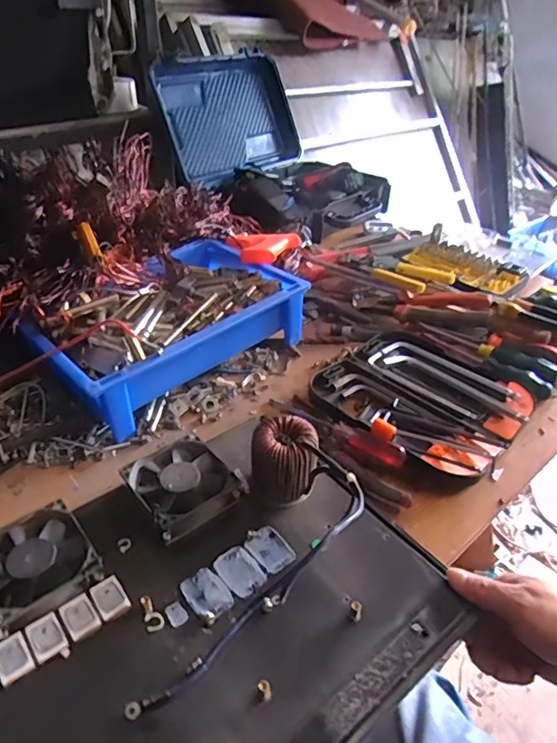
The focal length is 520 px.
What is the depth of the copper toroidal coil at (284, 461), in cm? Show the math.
Edges: (284, 414), (284, 506)
Real size ≈ 8.2 cm
Apparent size = 506 - 414 = 92 px
Depth = focal length * real size / apparent size = 520 * 8.2 / 92 = 46.3 cm
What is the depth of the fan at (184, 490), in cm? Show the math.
Edges: (155, 527), (239, 470)
Real size ≈ 9.1 cm
Apparent size = sqrt((239 - 155)^2 + (527 - 470)^2) = 102 px
Depth = focal length * real size / apparent size = 520 * 9.1 / 102 = 46.4 cm
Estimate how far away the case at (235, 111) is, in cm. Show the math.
Edges: (172, 57), (213, 187)
Real size ≈ 28.9 cm
Apparent size = sqrt((213 - 172)^2 + (187 - 57)^2) = 136 px
Depth = focal length * real size / apparent size = 520 * 28.9 / 136 = 110.5 cm
